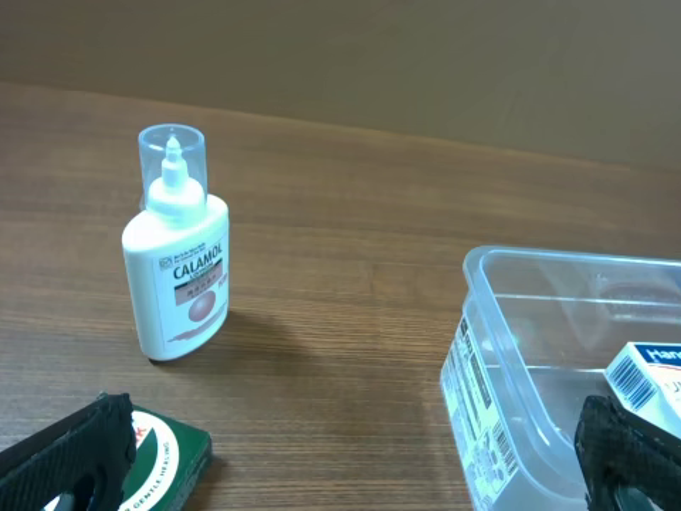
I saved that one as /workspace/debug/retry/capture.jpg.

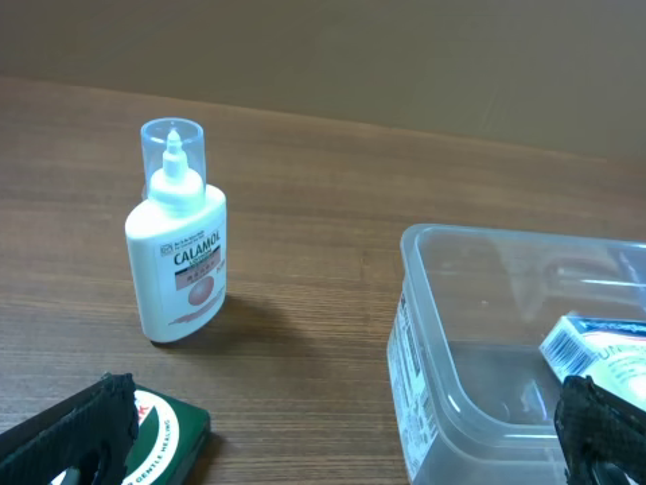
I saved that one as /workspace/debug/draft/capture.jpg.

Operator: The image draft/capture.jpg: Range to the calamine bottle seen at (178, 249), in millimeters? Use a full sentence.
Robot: The calamine bottle seen at (178, 249) has a depth from the camera of 241 millimetres.
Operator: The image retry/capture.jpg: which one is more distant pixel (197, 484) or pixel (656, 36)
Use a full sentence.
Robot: Between pixel (197, 484) and pixel (656, 36), the more distant from the lens is pixel (656, 36).
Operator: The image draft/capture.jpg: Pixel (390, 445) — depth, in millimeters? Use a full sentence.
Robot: Relative to the camera, pixel (390, 445) sits at a depth of 250 millimetres.
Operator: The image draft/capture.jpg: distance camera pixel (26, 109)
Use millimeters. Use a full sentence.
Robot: In camera coordinates, pixel (26, 109) has a depth of 505 millimetres.
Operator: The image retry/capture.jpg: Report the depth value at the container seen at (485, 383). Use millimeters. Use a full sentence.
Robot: The container seen at (485, 383) is at a depth of 215 millimetres.
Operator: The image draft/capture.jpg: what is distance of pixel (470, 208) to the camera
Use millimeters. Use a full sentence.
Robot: Seen from the camera, pixel (470, 208) lies at a depth of 463 millimetres.
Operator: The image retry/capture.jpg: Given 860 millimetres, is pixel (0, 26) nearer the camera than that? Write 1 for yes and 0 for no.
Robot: 1
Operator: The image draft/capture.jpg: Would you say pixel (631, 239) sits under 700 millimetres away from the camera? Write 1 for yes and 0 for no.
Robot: 1
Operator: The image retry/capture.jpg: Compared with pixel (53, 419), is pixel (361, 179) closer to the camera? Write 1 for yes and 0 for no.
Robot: 0
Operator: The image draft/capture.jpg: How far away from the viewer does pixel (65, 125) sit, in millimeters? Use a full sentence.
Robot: From the lens, pixel (65, 125) is about 488 millimetres away.
